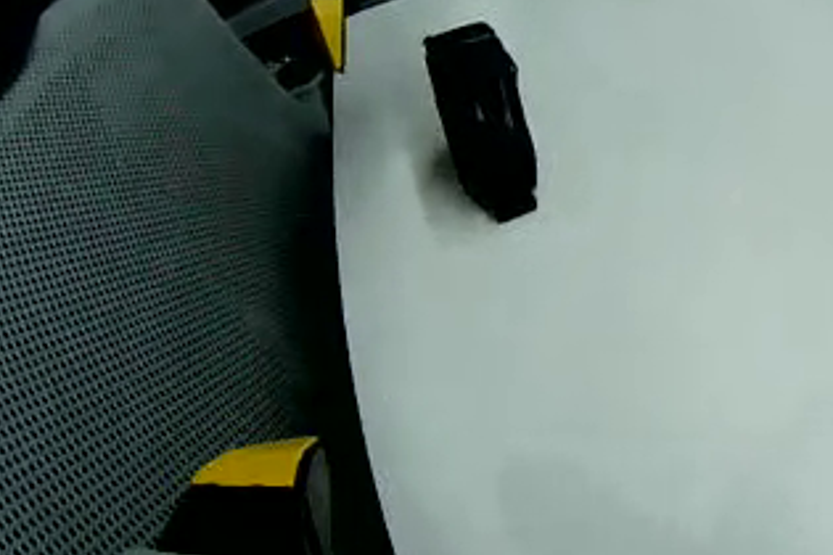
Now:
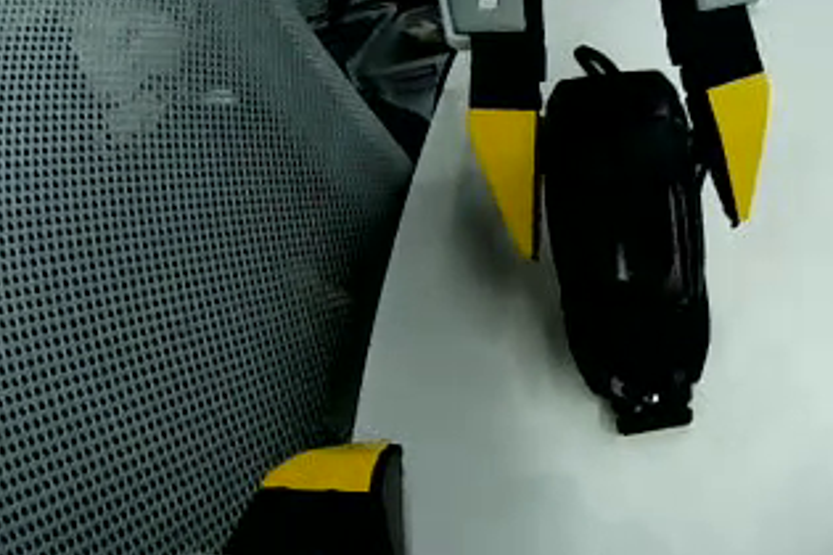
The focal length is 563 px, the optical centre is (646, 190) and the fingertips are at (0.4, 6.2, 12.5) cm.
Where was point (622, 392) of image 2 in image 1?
[496, 202]
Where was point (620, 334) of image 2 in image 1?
[485, 162]
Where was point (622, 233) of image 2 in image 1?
[477, 95]
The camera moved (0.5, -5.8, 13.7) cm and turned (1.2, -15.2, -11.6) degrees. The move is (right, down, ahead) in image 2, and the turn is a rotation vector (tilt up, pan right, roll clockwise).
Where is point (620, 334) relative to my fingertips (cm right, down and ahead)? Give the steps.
Same point in image 1: (485, 162)
Lens distortion: small
Corrected for the turn = (485, 162) rotated by (-1.2, 15.2, 11.6) degrees = (645, 159)
Disparity in y = 159 - 334 = -175 px
Pixels from centre = 159 - 190 = -31 px
Depth = (focal length * move down - pixels from centre * move ahead) / disparity = (563 * (-5.8) - (-31) * 13.7) / (-175) = (-3265.4 - (-424.7)) / (-175) = -2840.7 / (-175) = 16.2 cm
Right of the camera = (x - centre x) * depth / focal length = (620 - 646) * 16.2 / 563 = -0.7 cm
Down from the camera = (y - centre y) * depth / focal length = (334 - 190) * 16.2 / 563 = 4.1 cm
Offset = (right, down, depth) - fingertips = (-0.7, 4.1, 16.2) - (0.4, 6.2, 12.5) = (-1.1, -2.1, 3.7) cm
Between the fingers? no
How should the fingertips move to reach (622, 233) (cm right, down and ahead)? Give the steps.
Same point in image 1: (477, 95)
Lens distortion: too large to triangulate
Estimated depth ~ 14.8 cm
Right of the camera = (x - centre x) * depth / focal length = (622 - 646) * 14.8 / 563 = -0.6 cm
Down from the camera = (y - centre y) * depth / focal length = (233 - 190) * 14.8 / 563 = 1.1 cm
Offset = (right, down, depth) - fingertips = (-0.6, 1.1, 14.8) - (0.4, 6.2, 12.5) = (-1.0, -5.1, 2.3) cm
Between the fingers? no
